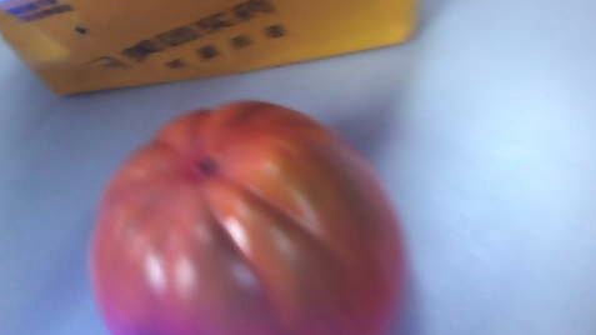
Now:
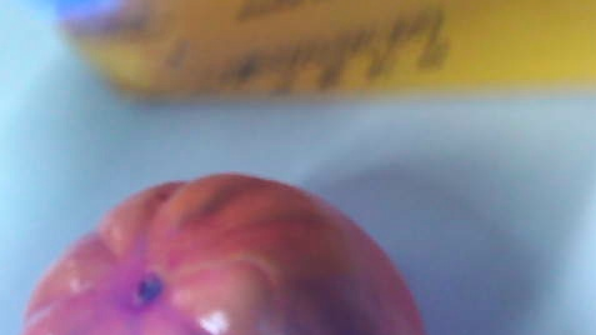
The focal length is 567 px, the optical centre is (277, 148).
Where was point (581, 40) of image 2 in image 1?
[365, 1]
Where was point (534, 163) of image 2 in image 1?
[354, 95]
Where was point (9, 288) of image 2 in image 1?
out of view
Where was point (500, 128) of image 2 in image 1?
[332, 75]
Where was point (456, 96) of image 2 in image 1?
[302, 59]
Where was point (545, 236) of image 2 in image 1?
[363, 142]
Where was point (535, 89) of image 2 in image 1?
[354, 46]
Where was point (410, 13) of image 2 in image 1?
out of view
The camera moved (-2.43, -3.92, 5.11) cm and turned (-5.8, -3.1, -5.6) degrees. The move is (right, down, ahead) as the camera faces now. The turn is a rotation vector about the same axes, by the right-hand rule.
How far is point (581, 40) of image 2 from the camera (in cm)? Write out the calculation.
Match in image 1: (365, 1)
Lens distortion: small
With the camera's turn undone = (365, 1) rotated by (5.8, 3.1, 5.6) degrees = (417, -53)
Disparity in x = 417 - 581 = -164 px
Pixels from centre = 417 - 277 = 140 px
Depth = (focal length × move right - pixels from centre × move ahead) / disparity = (567 × (-2.43) - 140 × 5.11) / (-164) = (-1377.81 - 715.4) / (-164) = -2093.21 / (-164) = 12.8 cm
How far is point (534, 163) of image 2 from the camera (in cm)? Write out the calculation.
Match in image 1: (354, 95)
Lens distortion: small
With the camera's turn undone = (354, 95) rotated by (5.8, 3.1, 5.6) degrees = (395, 45)
Disparity in x = 395 - 534 = -139 px
Pixels from centre = 395 - 277 = 118 px
Depth = (focal length × move right - pixels from centre × move ahead) / disparity = (567 × (-2.43) - 118 × 5.11) / (-139) = (-1377.81 - 602.98) / (-139) = -1980.79 / (-139) = 14.3 cm
